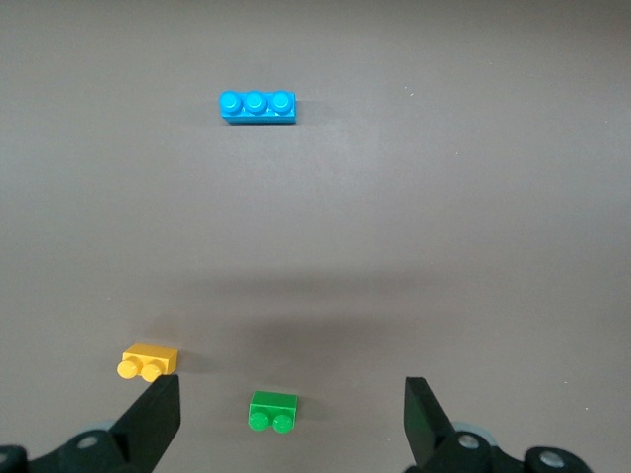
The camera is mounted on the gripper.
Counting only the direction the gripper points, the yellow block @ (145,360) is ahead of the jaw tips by 34 cm.
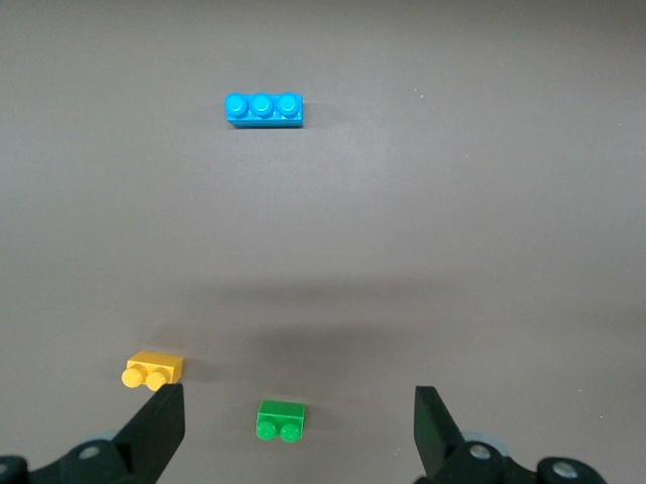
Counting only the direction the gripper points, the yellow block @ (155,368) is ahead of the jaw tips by 35 cm.
